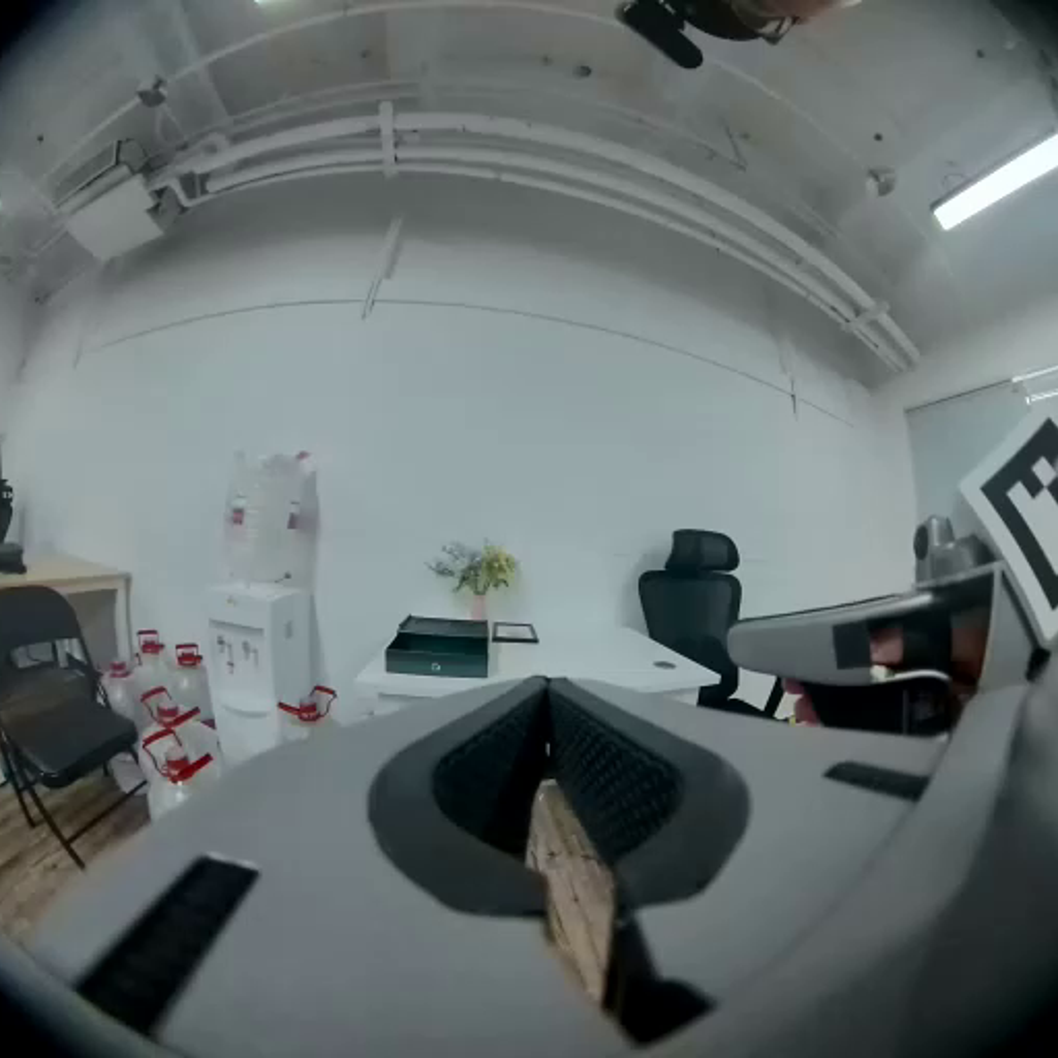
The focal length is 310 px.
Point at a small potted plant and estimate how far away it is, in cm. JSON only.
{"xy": [476, 567], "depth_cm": 102.9}
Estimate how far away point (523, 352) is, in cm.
127.5
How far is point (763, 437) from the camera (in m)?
1.503
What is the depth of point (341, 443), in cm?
112.6
